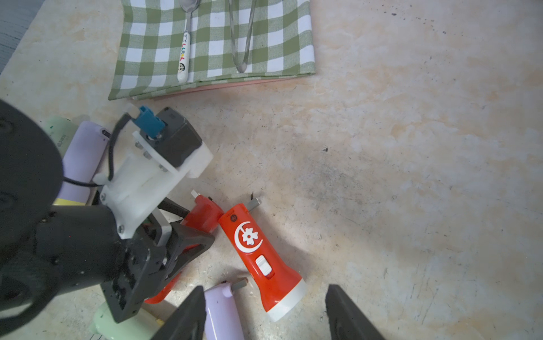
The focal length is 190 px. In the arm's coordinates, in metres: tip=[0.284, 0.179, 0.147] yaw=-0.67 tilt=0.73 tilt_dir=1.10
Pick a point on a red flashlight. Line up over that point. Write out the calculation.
Red flashlight: pixel (281, 285)
Spot straight below the gripper: (288, 257)
Gap right in the picture ≈ -0.004 m
Gap up in the picture ≈ -0.019 m
Picture right, in the arm's axes = (cos(yaw), sin(yaw)) = (cos(-0.67), sin(-0.67)) = (0.784, -0.621)
Picture up, in the arm's axes = (-sin(yaw), cos(yaw)) = (0.621, 0.784)
Move = gap right × picture right + gap up × picture up = -0.004 × (0.784, -0.621) + (-0.019) × (0.621, 0.784) = (-0.015, -0.012) m
Goal = tip + move = (0.284, 0.179) + (-0.015, -0.012) = (0.269, 0.167) m
Length of the move = √((-0.015)² + (-0.012)²) = 0.019 m
Already lined up (within 0.02 m)? 0.019 < 0.02, so yes
